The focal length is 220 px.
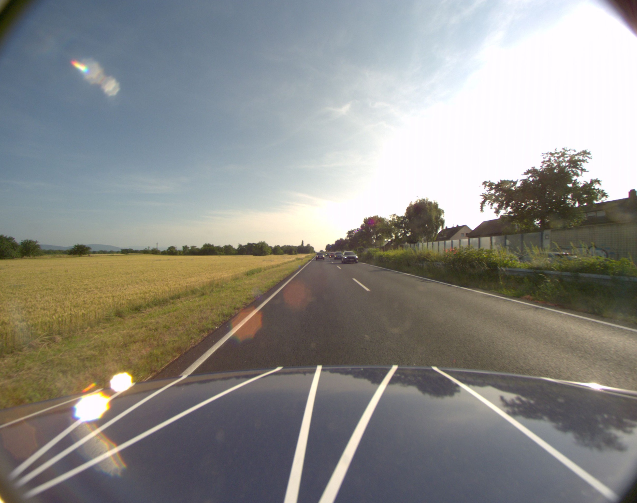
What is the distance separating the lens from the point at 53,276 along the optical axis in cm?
1929

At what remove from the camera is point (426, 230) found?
174ft

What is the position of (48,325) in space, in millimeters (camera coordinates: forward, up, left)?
(5974, -1913, 7256)

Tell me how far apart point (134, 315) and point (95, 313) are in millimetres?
1051

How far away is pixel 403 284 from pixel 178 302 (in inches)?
421

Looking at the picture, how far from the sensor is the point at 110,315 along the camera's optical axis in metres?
7.52

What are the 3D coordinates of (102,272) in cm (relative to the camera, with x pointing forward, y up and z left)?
(2287, -190, 2226)

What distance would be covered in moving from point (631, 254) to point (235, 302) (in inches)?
942

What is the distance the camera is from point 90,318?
23.1 feet

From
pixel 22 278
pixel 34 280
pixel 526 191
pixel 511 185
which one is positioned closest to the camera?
pixel 34 280

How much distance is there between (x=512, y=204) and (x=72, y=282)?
44.4 meters

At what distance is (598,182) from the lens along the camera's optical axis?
79.1 feet

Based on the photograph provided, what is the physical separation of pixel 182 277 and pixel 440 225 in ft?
171

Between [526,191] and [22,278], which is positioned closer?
[22,278]

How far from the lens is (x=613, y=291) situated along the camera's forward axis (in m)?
5.82

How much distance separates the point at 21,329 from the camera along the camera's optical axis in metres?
5.50

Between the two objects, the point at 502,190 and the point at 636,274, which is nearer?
the point at 636,274

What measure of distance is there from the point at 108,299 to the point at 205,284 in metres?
5.33

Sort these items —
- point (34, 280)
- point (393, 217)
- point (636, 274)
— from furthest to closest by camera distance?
1. point (393, 217)
2. point (34, 280)
3. point (636, 274)

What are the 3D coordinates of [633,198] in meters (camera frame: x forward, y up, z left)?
(32.09, 7.96, -44.98)

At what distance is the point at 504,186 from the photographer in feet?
87.3

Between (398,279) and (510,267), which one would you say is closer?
(510,267)

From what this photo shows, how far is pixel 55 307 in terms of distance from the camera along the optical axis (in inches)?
319
